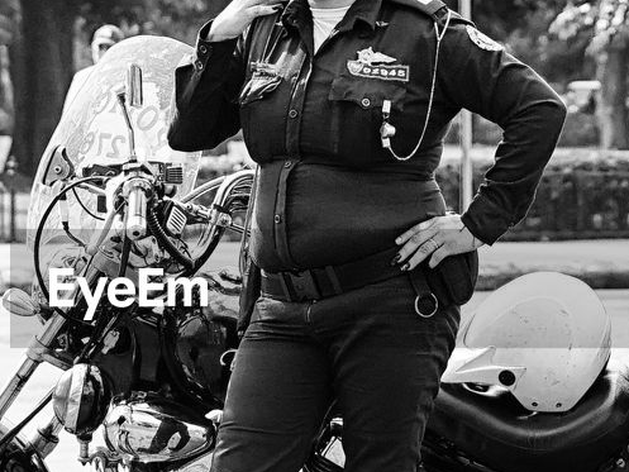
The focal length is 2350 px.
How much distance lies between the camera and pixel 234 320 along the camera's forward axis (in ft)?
16.2

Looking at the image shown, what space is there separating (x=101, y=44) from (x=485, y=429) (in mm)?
9498

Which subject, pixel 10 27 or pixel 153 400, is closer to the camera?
pixel 153 400

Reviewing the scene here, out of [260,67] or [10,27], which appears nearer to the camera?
[260,67]

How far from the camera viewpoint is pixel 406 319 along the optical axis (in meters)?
4.64

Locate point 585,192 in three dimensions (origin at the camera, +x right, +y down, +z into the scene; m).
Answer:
(2.54, -0.40, 22.18)

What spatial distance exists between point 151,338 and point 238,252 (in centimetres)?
54

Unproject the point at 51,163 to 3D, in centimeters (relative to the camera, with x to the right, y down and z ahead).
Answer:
(-56, -15, 497)

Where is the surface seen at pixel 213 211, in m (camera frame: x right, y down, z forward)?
(-0.21, -0.05, 4.90)

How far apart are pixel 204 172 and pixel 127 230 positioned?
1724 centimetres

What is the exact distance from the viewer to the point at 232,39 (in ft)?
15.5

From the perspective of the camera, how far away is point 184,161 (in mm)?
4964

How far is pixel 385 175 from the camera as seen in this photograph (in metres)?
4.67

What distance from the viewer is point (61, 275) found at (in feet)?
15.9

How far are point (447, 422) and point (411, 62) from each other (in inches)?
30.5

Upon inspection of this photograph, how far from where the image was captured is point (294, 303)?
184 inches

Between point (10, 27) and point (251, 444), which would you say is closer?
point (251, 444)

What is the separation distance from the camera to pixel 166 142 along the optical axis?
4.98 m

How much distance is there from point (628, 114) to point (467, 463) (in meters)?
45.8

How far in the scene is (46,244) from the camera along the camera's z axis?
4917mm

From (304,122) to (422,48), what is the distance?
0.90 ft
